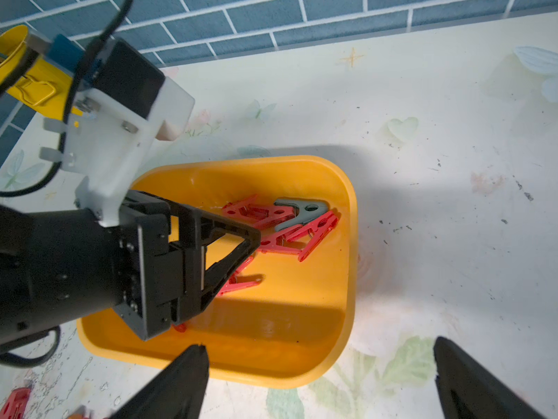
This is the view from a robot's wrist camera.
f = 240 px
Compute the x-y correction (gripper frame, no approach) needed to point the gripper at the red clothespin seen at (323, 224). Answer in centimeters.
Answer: 1 centimeter right, then 3 centimeters down
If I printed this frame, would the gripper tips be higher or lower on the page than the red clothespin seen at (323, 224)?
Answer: lower
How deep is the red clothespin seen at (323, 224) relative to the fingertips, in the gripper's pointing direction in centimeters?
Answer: 15 centimeters
